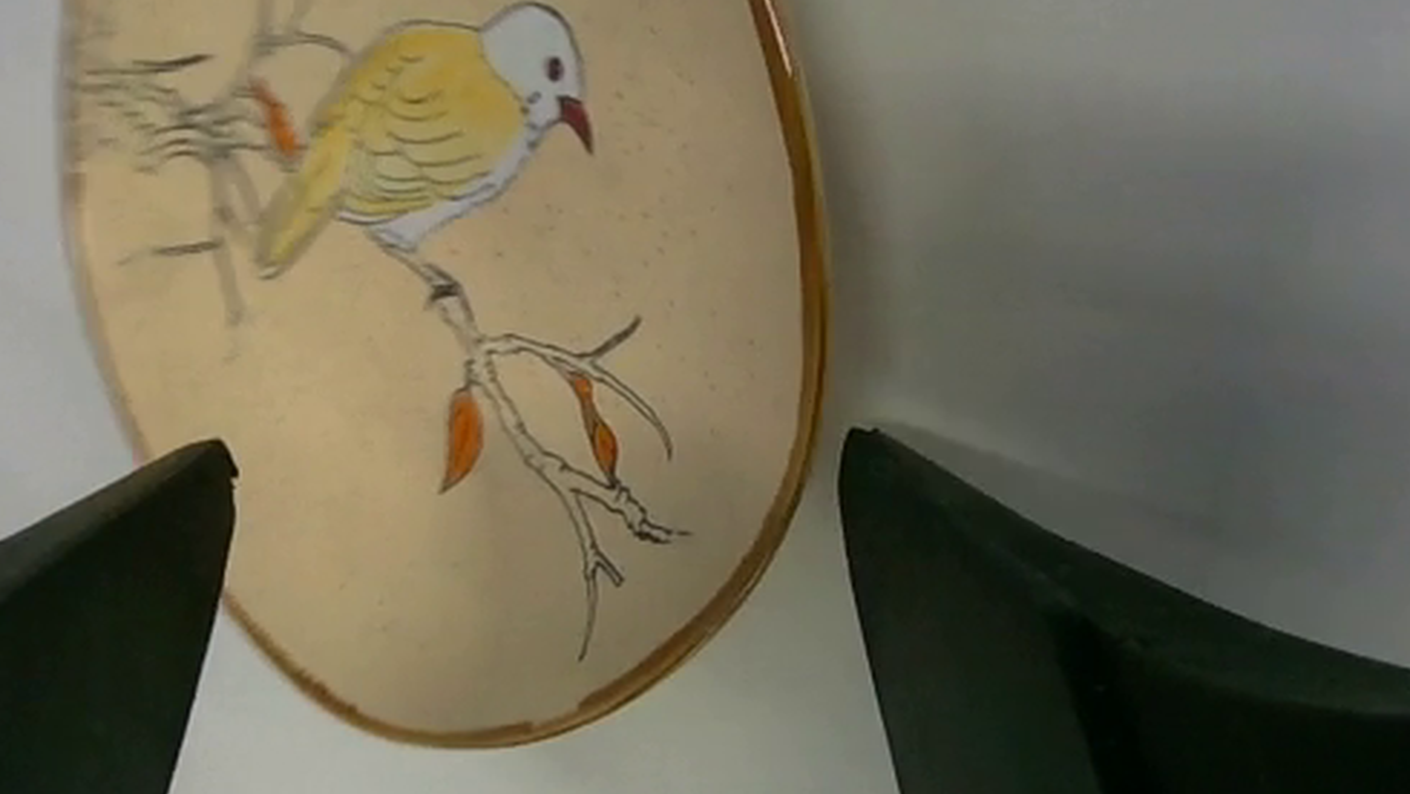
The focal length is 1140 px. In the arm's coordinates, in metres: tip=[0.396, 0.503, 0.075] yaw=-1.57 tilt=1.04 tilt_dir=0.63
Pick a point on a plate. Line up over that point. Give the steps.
Plate: pixel (444, 188)
Where the gripper would land: (671, 435)
Offset right in the picture ≈ -0.046 m
Offset up in the picture ≈ 0.037 m
Picture right, in the arm's axes = (cos(yaw), sin(yaw)) = (cos(-1.57), sin(-1.57)) = (0.001, -1.000)
Picture up, in the arm's axes = (-sin(yaw), cos(yaw)) = (1.000, 0.001)
Move = offset right * picture right + offset up * picture up = -0.046 * (0.001, -1.000) + 0.037 * (1.000, 0.001) = (0.037, 0.046) m
Target = tip + move = (0.396, 0.503) + (0.037, 0.046) = (0.433, 0.549) m
Length of the move = sqrt(0.037^2 + 0.046^2) = 0.059 m
Lined up before moving (within 0.02 m)? 0.059 >= 0.02, so no
